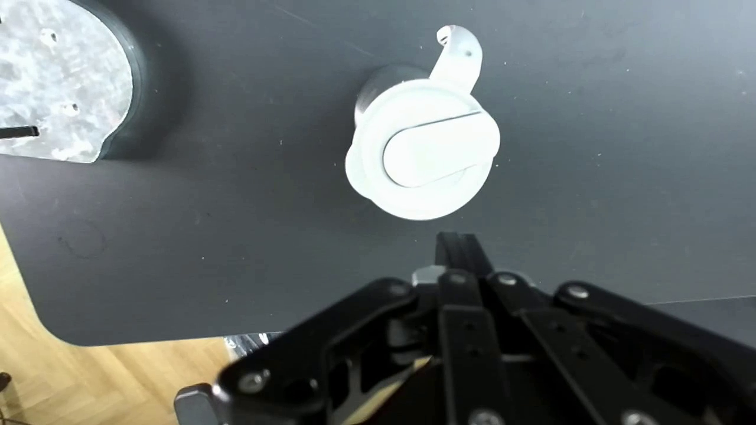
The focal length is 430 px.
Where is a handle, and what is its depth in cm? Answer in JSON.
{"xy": [463, 62], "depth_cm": 26.9}
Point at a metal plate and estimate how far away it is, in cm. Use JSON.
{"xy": [64, 82], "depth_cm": 45.3}
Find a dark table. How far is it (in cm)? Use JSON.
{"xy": [266, 271], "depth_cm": 56.2}
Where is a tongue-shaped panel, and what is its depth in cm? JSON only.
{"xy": [443, 148], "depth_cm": 25.9}
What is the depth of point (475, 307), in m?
0.108
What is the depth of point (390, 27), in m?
0.464
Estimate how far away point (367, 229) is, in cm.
54.4
